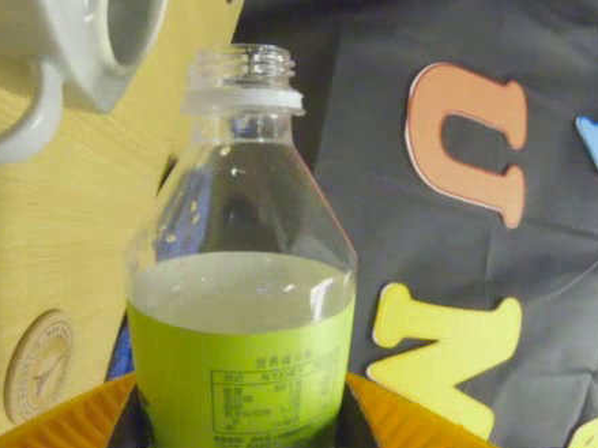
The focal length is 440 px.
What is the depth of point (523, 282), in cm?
71.0
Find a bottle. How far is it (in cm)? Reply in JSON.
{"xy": [241, 253], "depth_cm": 9.2}
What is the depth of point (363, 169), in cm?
73.1
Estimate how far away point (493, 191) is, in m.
0.76
